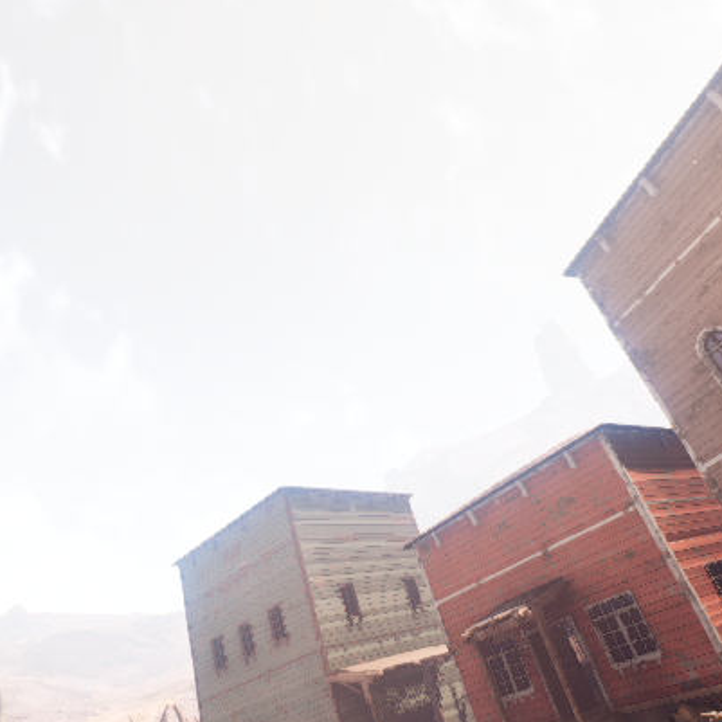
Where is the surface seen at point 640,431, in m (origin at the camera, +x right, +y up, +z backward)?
(7.92, -2.06, -16.33)

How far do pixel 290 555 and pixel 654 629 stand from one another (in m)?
12.9

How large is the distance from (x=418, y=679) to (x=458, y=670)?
541 cm

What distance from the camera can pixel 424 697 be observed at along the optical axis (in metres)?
21.9

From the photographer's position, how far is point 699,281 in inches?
495

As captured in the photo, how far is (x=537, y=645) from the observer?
15829mm

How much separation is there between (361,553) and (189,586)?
8365 millimetres

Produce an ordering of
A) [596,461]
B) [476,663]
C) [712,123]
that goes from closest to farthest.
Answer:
[712,123] < [596,461] < [476,663]

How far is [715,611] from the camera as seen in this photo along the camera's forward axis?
13.1 meters

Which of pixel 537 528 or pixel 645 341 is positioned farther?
pixel 537 528

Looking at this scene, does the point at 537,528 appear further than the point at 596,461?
Yes

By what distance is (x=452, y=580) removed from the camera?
1835cm

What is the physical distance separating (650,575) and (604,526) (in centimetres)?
152

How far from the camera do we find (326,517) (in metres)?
23.8

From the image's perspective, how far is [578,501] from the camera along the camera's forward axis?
15.3 meters

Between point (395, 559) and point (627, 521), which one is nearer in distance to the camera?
point (627, 521)

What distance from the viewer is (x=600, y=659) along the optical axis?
1433 centimetres

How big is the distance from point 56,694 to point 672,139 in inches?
3326

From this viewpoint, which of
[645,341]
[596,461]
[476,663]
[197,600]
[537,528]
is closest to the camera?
[645,341]

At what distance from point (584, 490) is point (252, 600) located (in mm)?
14269

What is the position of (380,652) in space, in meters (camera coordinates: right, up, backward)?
(0.75, -11.28, -21.70)

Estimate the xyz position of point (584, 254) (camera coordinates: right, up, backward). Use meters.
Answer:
(5.96, 2.78, -15.56)

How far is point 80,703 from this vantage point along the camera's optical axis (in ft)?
222
